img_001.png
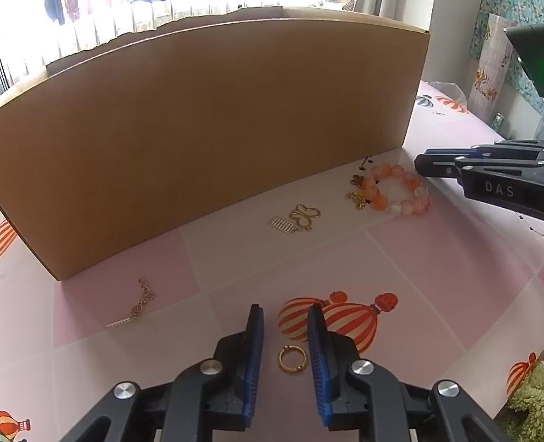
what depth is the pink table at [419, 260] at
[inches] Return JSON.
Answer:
{"answer_in": 6.3}
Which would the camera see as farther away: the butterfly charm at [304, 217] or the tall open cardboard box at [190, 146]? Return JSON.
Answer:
{"answer": "butterfly charm"}
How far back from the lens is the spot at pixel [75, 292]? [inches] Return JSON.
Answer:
{"answer_in": 5.8}
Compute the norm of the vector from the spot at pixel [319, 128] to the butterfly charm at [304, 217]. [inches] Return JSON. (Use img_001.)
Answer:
{"answer_in": 2.5}
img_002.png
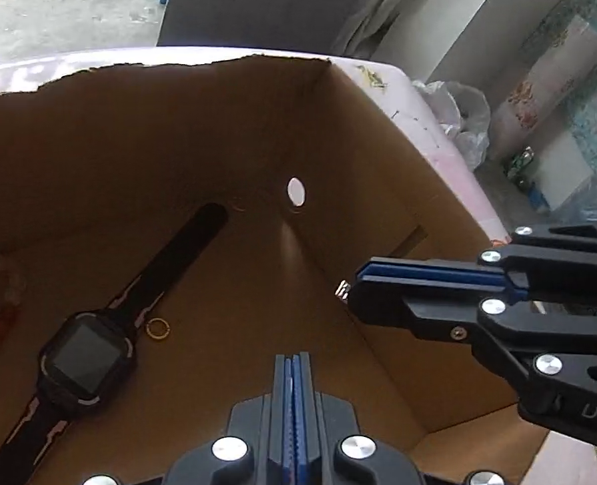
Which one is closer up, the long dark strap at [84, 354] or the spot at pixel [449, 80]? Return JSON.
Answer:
{"answer": "long dark strap at [84, 354]"}
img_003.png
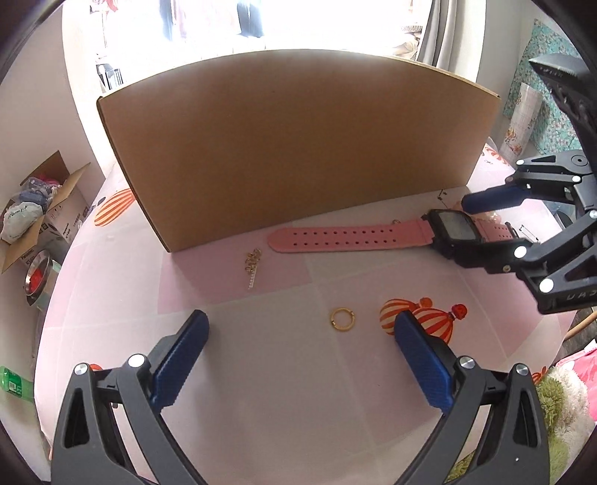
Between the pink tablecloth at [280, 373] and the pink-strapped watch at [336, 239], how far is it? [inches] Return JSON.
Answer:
{"answer_in": 3.8}
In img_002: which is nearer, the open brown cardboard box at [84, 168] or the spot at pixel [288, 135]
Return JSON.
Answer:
{"answer": "open brown cardboard box at [84, 168]"}
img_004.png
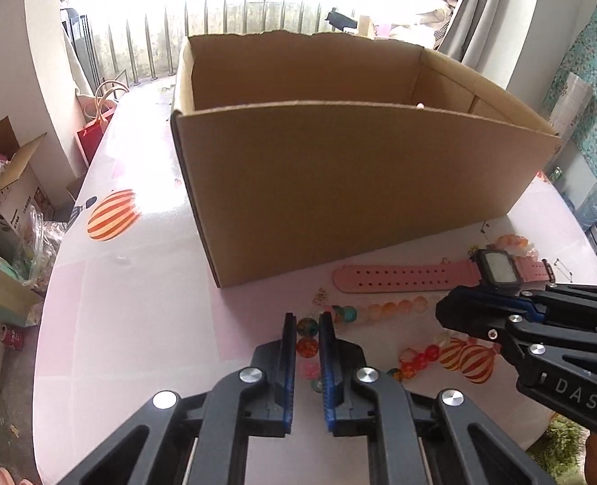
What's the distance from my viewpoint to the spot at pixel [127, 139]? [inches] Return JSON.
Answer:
{"answer_in": 11.5}
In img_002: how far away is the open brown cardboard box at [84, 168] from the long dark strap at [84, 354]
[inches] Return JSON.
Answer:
{"answer_in": 3.8}
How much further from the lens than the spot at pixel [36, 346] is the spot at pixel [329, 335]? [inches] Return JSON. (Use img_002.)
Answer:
{"answer_in": 3.3}
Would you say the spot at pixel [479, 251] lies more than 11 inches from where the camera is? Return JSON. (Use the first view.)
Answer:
{"answer": false}
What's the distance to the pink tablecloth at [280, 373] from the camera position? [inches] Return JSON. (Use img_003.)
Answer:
{"answer_in": 4.2}
